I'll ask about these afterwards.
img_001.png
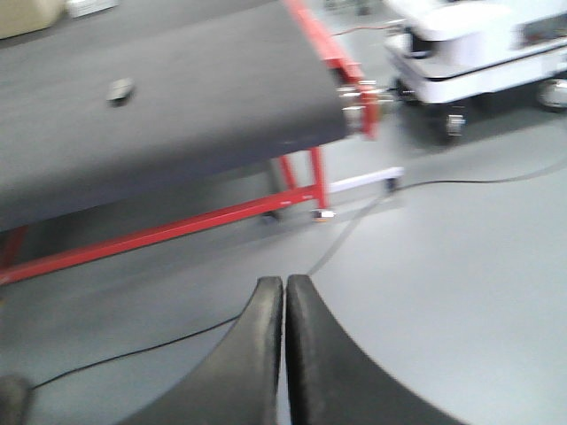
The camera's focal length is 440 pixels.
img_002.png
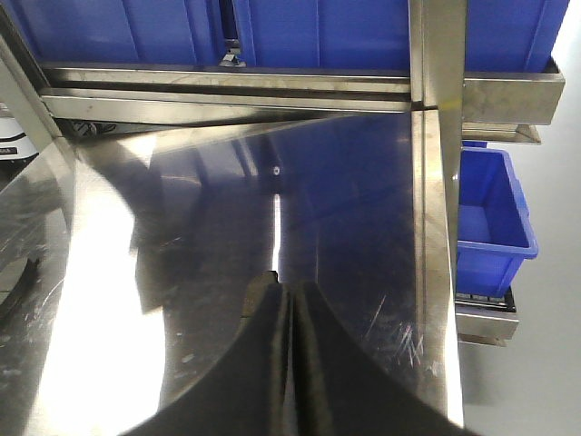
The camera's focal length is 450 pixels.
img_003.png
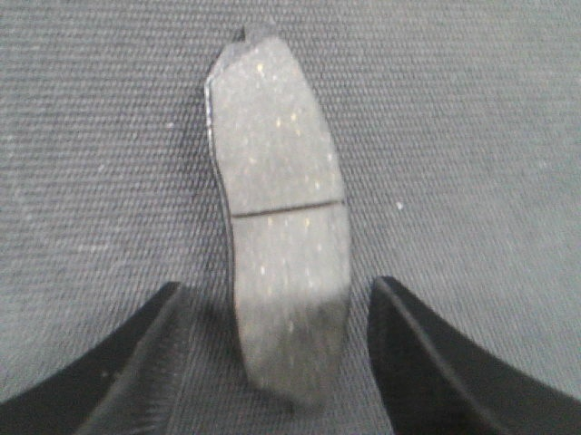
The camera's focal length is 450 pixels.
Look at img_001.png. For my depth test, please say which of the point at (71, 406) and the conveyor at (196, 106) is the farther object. the point at (71, 406)
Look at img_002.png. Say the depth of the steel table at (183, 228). about 0.51 metres
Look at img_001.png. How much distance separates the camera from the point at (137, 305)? about 1.53 metres
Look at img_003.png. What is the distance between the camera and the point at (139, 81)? about 0.15 metres
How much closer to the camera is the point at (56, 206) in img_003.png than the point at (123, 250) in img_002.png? 0.35 metres
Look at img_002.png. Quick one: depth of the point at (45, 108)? about 0.72 metres
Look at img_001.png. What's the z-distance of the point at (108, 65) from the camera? about 1.10 metres
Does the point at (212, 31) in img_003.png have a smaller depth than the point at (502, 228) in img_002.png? yes
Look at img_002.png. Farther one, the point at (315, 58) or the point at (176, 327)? the point at (315, 58)
